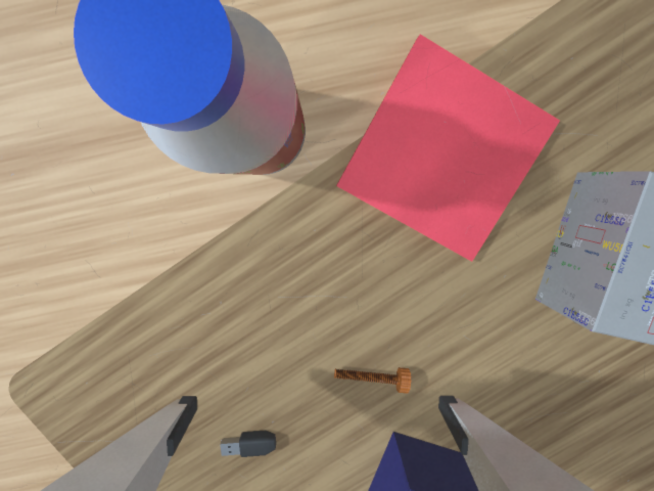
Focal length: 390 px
Give me the depth of the point at x=21, y=480. Roughly is fine.
roughly 249 millimeters
How far does the plug @ x=249, y=444 lie from the point of view of this shot? Roughly is fine.
roughly 235 millimeters
Find the distance between the tile @ x=447, y=149 and the camera. Roughly is fine.
roughly 210 millimeters
What's the difference between how far the box @ x=605, y=256 is and how far the bottle @ x=194, y=81 is from the camera? Roughly is fine.
roughly 111 millimeters
Distance of the bottle @ x=194, y=81 relative to the box @ x=605, y=256? Roughly is fine.
roughly 197 millimeters
What depth does the camera see the point at x=381, y=225 at? Roughly is fine.
roughly 225 millimeters
What's the straight distance from the point at x=454, y=393 over to the point at x=381, y=225? Roughly is fine.
roughly 116 millimeters
How much distance separates the camera from the bolt @ x=379, y=377? Roughly is fine.
roughly 231 millimeters
